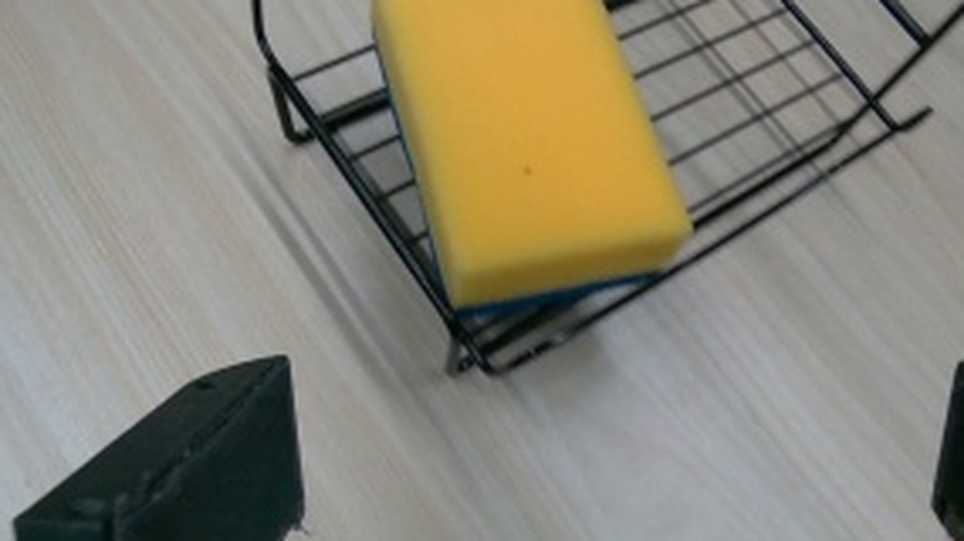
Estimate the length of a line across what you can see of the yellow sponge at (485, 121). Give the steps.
True size: about 6.8 cm
Opposite edges: (408, 144), (629, 81)
Apparent size = sqrt((629 - 408)^2 + (144 - 81)^2) = 230 px
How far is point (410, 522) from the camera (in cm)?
22.7
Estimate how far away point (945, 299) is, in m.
0.298
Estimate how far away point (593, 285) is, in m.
0.211
